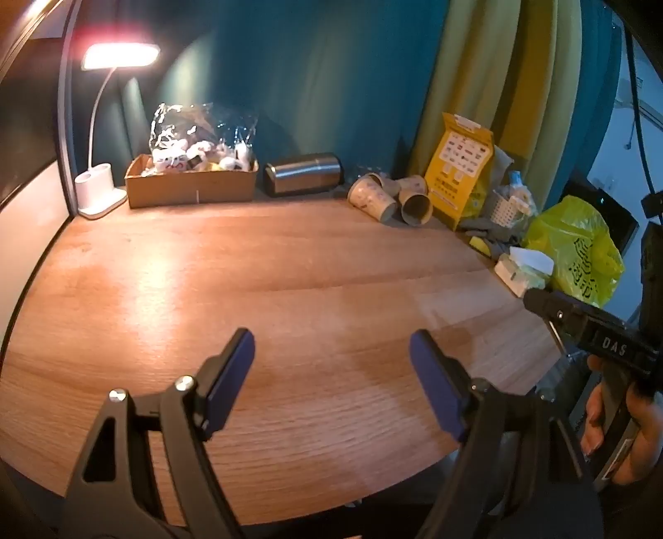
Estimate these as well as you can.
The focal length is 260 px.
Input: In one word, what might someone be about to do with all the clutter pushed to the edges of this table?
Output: Tidying
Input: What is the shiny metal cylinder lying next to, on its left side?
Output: It is next to a brown cardboard box holding small items in clear plastic.
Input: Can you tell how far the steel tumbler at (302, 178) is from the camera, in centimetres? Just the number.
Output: 46.3
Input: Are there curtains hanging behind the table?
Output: Yes, there are blue-green and yellow curtains behind it.
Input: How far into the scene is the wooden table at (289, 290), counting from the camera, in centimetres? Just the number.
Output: 29.5
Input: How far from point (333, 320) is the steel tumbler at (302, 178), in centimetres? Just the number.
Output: 30.1
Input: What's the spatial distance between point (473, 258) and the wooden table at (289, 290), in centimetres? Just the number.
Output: 37.4
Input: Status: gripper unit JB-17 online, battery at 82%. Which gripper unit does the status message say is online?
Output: JB-17
